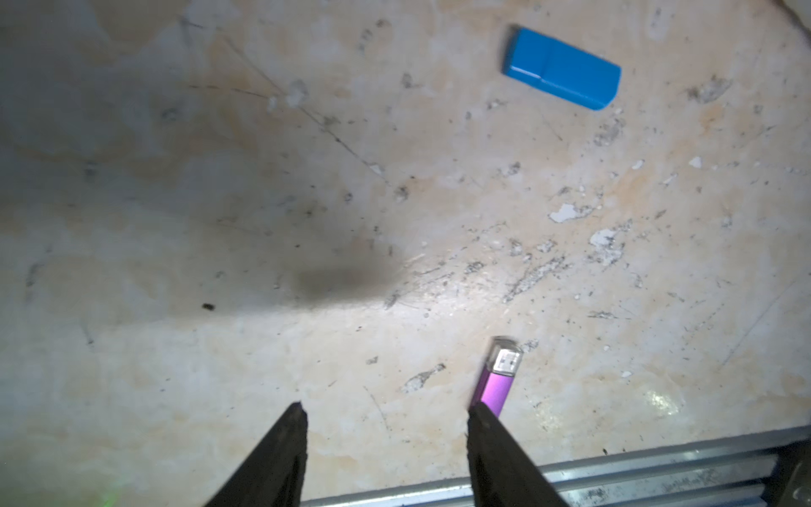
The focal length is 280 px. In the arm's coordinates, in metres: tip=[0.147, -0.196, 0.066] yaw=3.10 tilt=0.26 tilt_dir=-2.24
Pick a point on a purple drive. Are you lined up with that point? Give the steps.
Purple drive: pixel (502, 363)
Going straight down, the gripper lands at: (381, 326)
Offset right in the image ~ 0.067 m
Offset up in the image ~ -0.024 m
Image right, in the arm's axes = (cos(yaw), sin(yaw)) = (cos(3.10), sin(3.10)) = (-0.999, 0.042)
Image up, in the arm's axes = (-sin(yaw), cos(yaw)) = (-0.042, -0.999)
Move = offset right * image right + offset up * image up = 0.067 * (-0.999, 0.042) + (-0.024) * (-0.042, -0.999) = (-0.066, 0.027) m
Target = tip + move = (0.147, -0.196) + (-0.066, 0.027) = (0.081, -0.169) m
Distance to move = sqrt((-0.066)**2 + 0.027**2) = 0.071 m
Lined up (within 0.02 m)? 0.071 >= 0.02, so no
